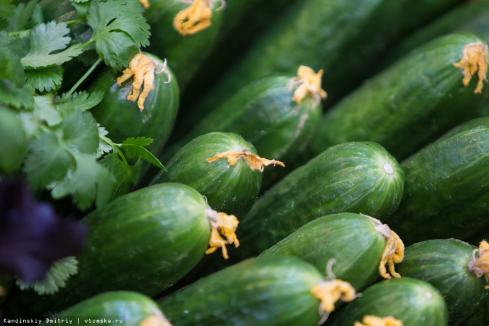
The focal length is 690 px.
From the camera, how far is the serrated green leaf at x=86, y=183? 0.275m
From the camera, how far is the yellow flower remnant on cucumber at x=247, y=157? 0.307m
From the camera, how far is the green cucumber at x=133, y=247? 0.276m
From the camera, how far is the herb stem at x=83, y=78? 0.312m
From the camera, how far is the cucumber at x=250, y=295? 0.255m
